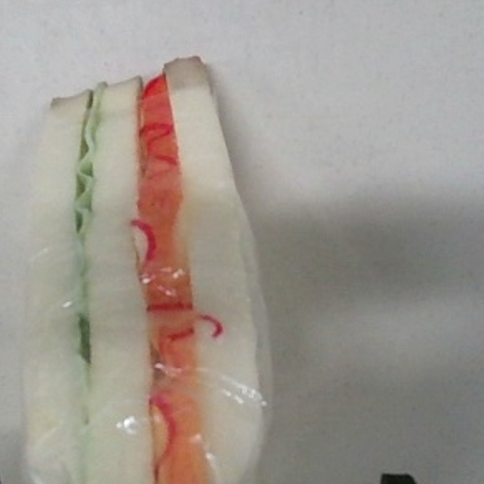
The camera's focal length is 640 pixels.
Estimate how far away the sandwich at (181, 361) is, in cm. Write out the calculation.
Real span ≈ 5.1 cm
Edges: (25, 364), (269, 360)
Span in pixels = √((269 - 25)² + (364 - 360)²) = 244 px
Depth = focal length · real span / span in pixels = 640 · 5.1 / 244 = 13.4 cm
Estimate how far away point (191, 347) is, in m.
0.128
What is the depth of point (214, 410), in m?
0.124
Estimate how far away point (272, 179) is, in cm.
19.3
